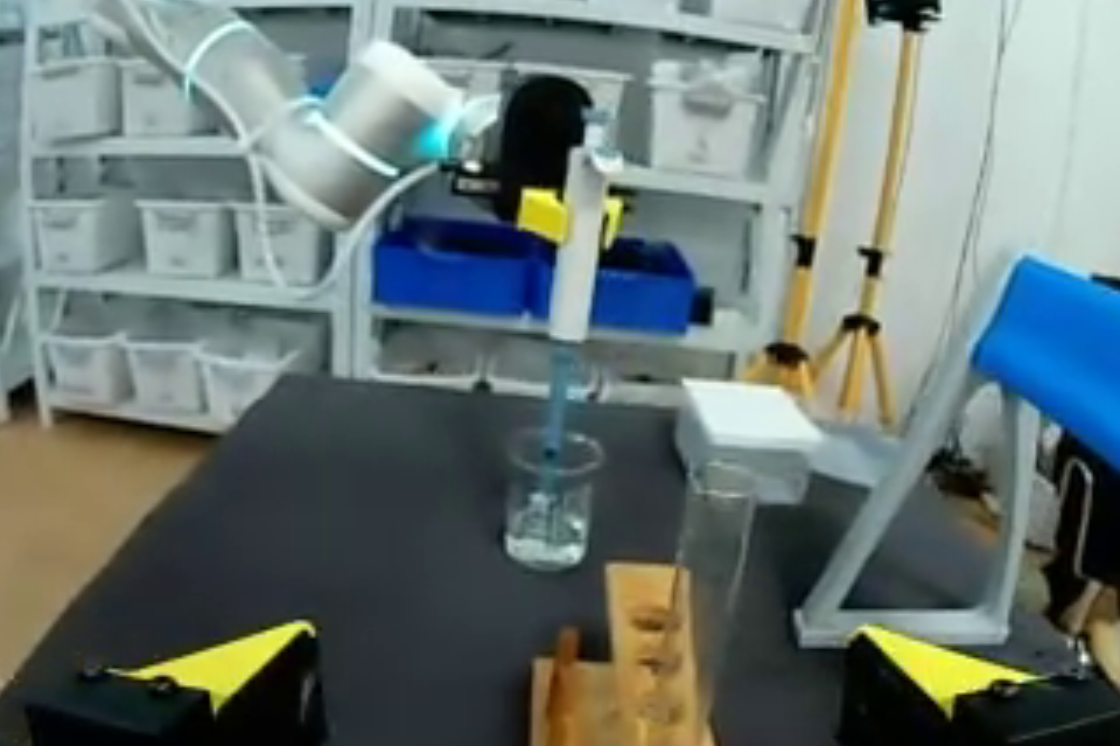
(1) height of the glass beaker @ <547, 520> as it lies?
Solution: 3.1 inches
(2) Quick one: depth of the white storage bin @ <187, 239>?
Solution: 74.9 inches
